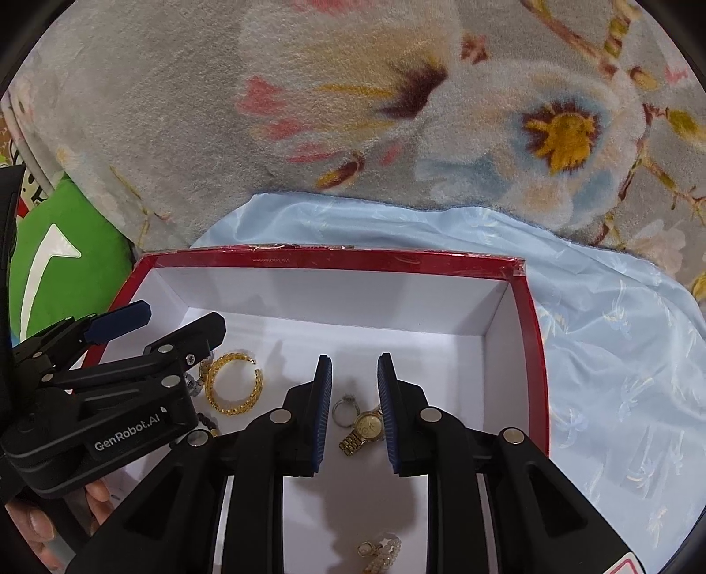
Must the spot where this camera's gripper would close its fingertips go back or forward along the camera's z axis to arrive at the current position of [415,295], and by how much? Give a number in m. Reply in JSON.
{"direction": "forward", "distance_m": 0.050}

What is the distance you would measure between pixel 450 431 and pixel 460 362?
0.465 ft

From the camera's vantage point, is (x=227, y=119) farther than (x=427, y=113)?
Yes

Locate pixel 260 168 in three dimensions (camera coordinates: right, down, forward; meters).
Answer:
(-0.091, -0.124, 0.233)

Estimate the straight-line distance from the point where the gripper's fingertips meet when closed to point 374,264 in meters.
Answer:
0.07

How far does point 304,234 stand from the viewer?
257 millimetres

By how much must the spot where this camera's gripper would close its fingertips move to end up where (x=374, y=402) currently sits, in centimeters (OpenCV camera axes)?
(1.4, 4.1, 6.1)

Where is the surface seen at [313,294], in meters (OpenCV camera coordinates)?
(-0.031, -0.002, 0.205)

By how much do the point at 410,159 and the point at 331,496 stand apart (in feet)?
0.87

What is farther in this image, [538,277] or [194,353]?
[538,277]

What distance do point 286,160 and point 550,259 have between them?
25.0cm

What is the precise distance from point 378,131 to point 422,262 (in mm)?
113

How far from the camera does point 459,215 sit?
0.23 meters

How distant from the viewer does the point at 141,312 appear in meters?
0.15

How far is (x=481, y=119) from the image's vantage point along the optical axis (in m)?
0.15

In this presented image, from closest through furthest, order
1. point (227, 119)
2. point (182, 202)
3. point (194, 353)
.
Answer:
1. point (194, 353)
2. point (227, 119)
3. point (182, 202)

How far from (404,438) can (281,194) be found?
0.25 meters

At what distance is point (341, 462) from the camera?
168mm

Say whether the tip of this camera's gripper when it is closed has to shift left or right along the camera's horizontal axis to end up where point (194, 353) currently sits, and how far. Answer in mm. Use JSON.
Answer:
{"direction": "left", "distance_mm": 76}

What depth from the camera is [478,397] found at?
0.18 metres

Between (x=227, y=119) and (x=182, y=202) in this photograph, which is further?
(x=182, y=202)

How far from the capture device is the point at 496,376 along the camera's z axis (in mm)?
160

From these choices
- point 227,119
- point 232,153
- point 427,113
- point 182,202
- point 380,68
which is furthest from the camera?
point 182,202

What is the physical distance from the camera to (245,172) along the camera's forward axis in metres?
0.24

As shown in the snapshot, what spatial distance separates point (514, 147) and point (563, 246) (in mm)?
104

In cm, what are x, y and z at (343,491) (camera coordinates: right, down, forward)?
(-0.7, 13.4, 15.4)

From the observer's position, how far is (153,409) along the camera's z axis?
6.9cm
